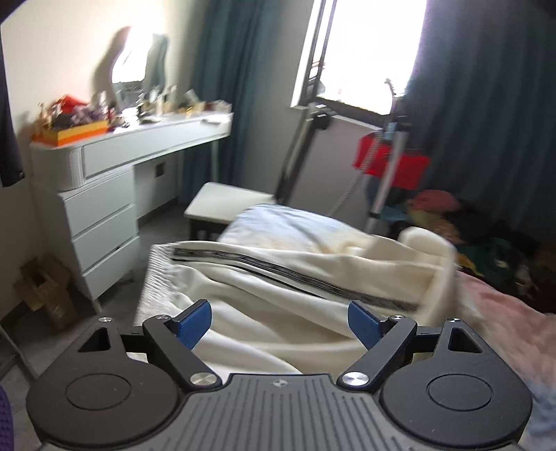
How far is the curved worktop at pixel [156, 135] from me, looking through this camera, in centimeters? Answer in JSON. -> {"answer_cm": 99.5}
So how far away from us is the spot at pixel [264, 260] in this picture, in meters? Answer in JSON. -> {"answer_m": 0.466}
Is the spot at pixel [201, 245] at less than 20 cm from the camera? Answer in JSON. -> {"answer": false}
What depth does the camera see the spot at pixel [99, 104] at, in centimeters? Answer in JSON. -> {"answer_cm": 83.8}
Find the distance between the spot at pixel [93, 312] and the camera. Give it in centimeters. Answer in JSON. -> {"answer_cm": 99.1}
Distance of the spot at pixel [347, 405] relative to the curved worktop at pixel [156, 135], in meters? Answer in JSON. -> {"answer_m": 1.220}
